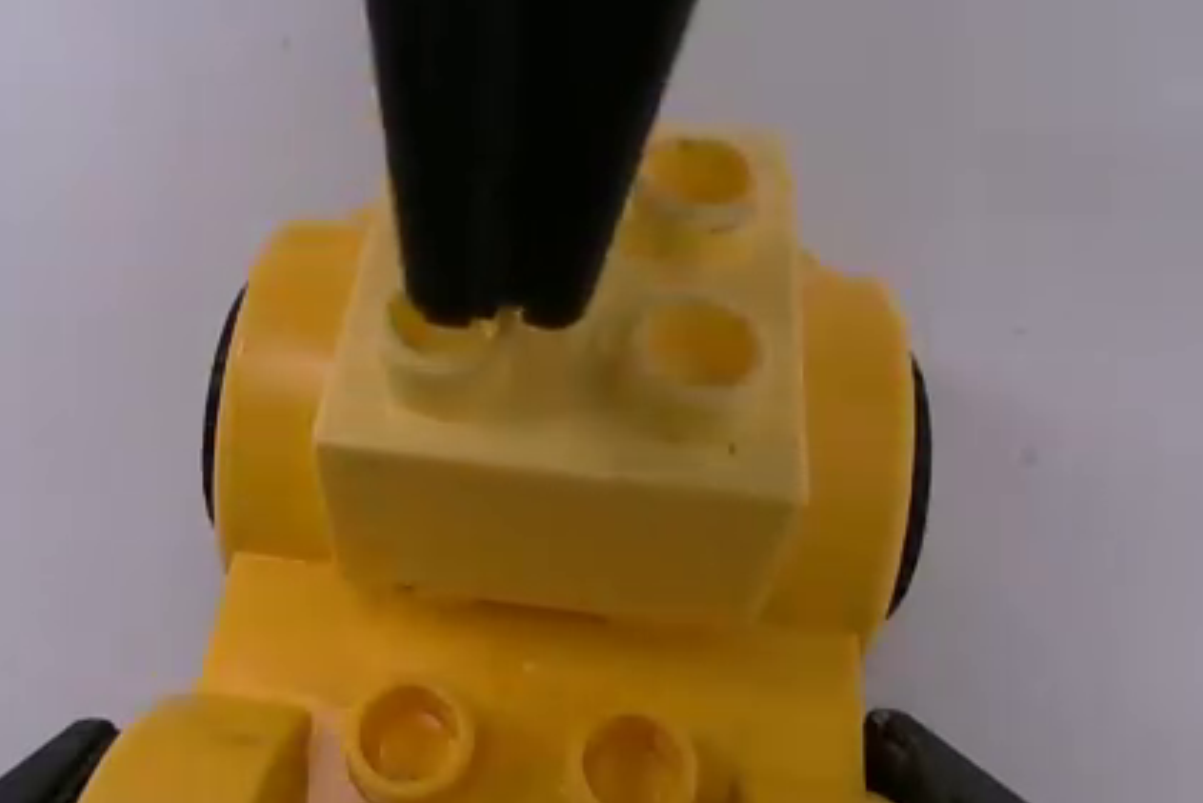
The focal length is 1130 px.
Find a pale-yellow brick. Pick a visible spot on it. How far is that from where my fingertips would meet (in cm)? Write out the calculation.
Where the fingertips would meet: pixel (488, 781), depth ≈ 9.5 cm
Pale-yellow brick: pixel (564, 524), depth ≈ 7.5 cm
Ahead = object depth - fingertip depth = 7.5 - 9.5 = -2.0 cm
Right of the fingertips ≈ 0.5 cm
Down from the fingertips ≈ -2.4 cm
Total distance = √(ahead² + right² + down²) = √((-2.0)² + 0.5² + (-2.4)²) = 3.2 cm
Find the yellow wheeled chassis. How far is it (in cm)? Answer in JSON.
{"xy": [521, 658], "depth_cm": 8.7}
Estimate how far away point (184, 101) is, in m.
0.157
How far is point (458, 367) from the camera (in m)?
0.071
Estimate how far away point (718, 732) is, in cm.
8.3
